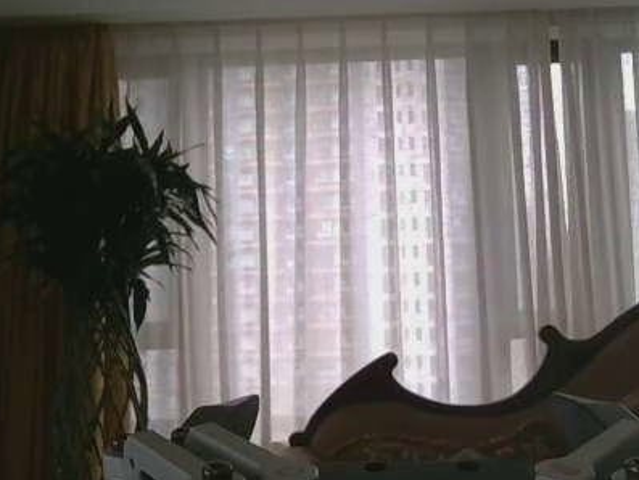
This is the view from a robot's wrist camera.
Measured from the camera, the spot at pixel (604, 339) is two hundred eight centimetres away.
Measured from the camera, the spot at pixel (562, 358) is two hundred ten centimetres away.
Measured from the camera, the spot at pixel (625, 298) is two hundred sixty-four centimetres away.
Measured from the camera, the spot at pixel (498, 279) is two hundred seventy-one centimetres away.
